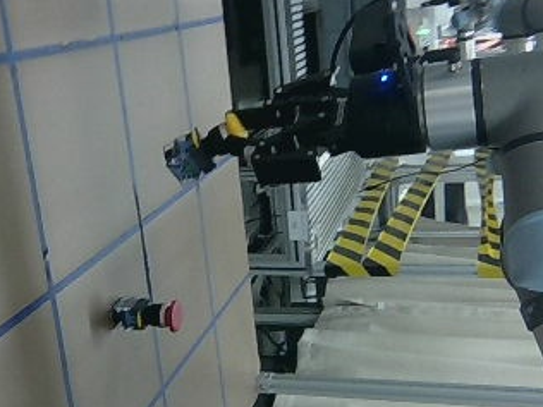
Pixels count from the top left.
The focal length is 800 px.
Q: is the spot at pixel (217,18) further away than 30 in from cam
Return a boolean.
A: True
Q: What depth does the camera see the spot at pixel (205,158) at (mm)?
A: 738 mm
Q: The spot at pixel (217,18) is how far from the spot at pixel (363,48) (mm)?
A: 754 mm
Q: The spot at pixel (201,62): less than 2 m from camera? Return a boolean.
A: True
